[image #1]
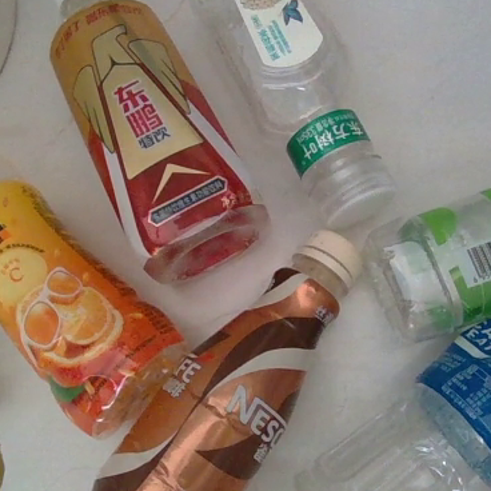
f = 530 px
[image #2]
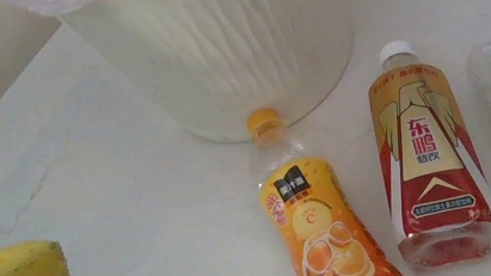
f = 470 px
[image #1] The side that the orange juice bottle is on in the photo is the left.
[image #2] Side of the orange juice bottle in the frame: right.
